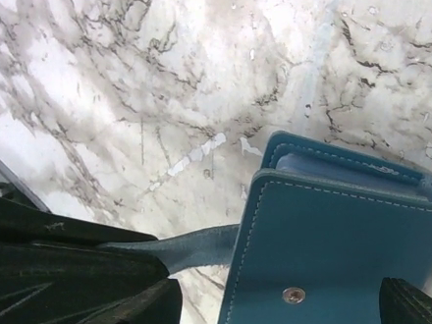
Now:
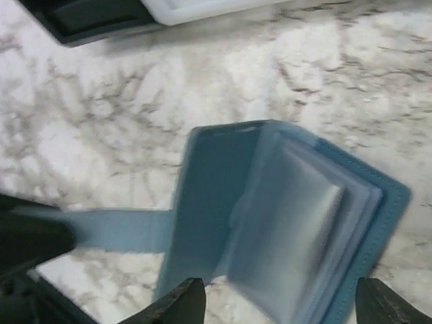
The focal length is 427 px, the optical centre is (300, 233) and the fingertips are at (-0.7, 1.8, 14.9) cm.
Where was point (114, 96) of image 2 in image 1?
[114, 21]
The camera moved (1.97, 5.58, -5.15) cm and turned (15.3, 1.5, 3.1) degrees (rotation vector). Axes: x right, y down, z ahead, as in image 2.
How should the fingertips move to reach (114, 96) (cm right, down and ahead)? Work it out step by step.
In image 1: (114, 21)
Lens distortion: small
Without the rotation = (114, 21) rotated by (-15.3, -1.5, -3.1) degrees = (110, 157)
Disparity in y = 157 - 96 = 61 px
Pixels from centre = 157 - 233 = -76 px
Depth = (focal length × move down - pixels from centre × move ahead) / disparity = (427 × 5.58 - (-76) × (-5.15)) / 61 = (2382.66 - 391.4) / 61 = 1991.26 / 61 = 32.6 cm
Right of the camera ≈ -14.4 cm
Down from the camera ≈ -10.5 cm
From the fingertips = (right, down, depth) - fingertips = (-14.4, -10.5, 32.6) - (-0.7, 1.8, 14.9) = (-13.7, -12.3, 17.7) cm
Between the fingers? no
